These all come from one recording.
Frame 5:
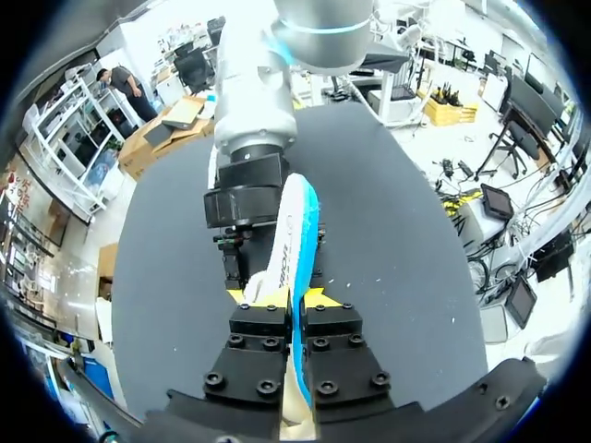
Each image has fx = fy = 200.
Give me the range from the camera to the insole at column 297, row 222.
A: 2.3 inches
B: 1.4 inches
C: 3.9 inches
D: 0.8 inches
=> C
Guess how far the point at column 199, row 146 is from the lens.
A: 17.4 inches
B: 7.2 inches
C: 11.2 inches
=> A
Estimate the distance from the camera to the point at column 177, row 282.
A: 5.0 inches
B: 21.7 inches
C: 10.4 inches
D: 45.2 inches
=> C
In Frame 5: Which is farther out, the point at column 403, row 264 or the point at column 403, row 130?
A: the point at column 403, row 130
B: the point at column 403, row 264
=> A
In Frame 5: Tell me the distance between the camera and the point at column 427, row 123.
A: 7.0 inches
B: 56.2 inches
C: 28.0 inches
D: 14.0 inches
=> B
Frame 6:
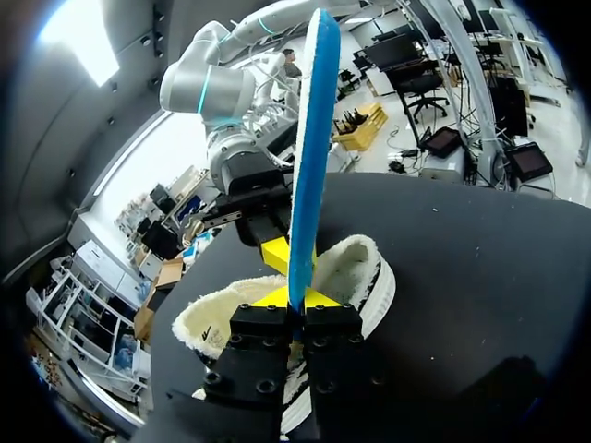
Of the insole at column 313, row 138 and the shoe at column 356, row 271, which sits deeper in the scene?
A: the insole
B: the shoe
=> B
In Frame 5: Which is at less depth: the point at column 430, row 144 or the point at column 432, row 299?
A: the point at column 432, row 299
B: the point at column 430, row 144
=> A
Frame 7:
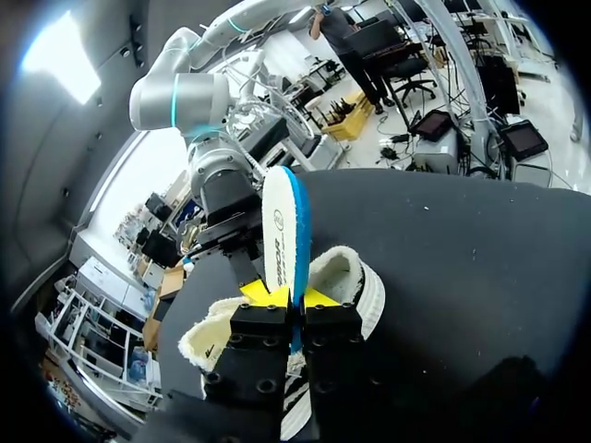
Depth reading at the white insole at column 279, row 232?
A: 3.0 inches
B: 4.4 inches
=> B
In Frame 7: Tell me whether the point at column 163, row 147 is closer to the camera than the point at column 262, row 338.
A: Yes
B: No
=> B
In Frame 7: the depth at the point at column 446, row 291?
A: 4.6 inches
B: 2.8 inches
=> A
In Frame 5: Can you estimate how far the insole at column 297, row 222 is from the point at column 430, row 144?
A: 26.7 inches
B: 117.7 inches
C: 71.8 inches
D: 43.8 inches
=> C
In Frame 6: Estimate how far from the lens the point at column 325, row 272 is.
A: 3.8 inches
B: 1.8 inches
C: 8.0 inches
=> C
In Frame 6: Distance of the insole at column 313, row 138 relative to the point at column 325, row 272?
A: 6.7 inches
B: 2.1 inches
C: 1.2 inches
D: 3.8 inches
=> A
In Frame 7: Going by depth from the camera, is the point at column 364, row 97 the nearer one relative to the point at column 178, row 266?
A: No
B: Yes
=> A
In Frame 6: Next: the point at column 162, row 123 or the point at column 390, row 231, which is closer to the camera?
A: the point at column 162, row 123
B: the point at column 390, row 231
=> B
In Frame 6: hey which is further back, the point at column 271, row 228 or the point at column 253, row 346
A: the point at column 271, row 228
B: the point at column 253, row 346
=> A
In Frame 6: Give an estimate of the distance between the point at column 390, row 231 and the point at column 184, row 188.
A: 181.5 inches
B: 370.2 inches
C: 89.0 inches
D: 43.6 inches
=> A
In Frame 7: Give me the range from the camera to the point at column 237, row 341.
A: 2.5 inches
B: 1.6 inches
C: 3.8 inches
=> A
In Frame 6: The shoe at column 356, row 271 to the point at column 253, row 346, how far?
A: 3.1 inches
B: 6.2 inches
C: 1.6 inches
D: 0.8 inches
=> B
